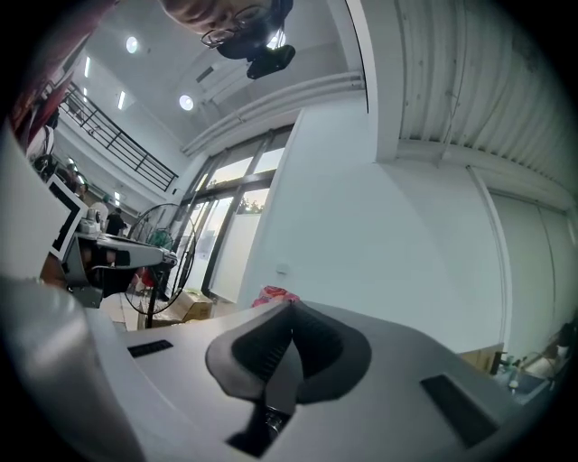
what is distance of the pouch at (270, 295) to the camera
Give it in millimeters. A rough figure will do.
Roughly 643 mm.

Point (292, 290) is how far from the camera in millimeters? A rough figure will do.
I'd say 1105 mm.

Depth check: which is nearer the camera, point (187, 177) or point (358, 229)?
Going with point (358, 229).

Work out how far point (330, 231) is from the camera's viewpoint. Give it in millimeters. A rough figure will do.
Roughly 1195 mm.

How big is the depth gap between point (235, 173) and point (374, 204) in millimeters? A rough figure will do.
Approximately 1877 mm.

Please verify whether the lens is less than 600 mm from point (408, 193). Return a boolean.
false

What is the distance between the pouch at (270, 295) and point (408, 193), measured point to point in millimeters? A rough figure will do.
About 1466 mm.

